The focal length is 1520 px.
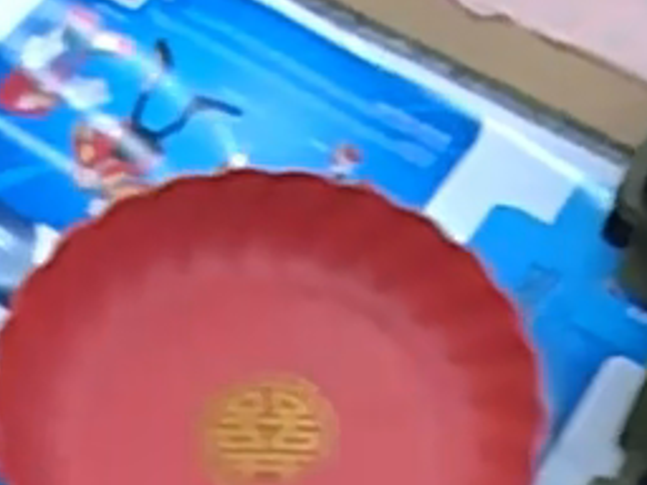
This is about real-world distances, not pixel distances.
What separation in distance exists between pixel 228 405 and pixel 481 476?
0.12m

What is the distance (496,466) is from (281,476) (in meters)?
0.10

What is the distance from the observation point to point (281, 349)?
0.74 meters

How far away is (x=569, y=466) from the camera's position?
2.434 feet

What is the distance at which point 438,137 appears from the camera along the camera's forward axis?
0.84 metres

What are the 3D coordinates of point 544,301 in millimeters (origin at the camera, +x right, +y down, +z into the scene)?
(114, 31, 779)

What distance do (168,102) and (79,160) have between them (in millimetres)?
72

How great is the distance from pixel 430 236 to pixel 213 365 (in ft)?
0.40

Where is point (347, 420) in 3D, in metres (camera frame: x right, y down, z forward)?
(0.012, 0.086, 0.732)

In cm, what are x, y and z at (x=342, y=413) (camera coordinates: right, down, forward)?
(0.9, 8.2, 73.3)

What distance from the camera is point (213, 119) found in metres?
0.84

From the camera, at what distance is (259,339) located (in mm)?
742

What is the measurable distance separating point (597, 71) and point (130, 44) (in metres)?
0.27

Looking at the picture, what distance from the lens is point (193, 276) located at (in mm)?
744

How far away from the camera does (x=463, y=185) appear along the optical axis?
2.720 feet

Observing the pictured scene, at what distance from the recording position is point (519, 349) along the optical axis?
705 mm

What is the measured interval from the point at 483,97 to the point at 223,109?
0.487 feet

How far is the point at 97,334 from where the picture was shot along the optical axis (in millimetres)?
728
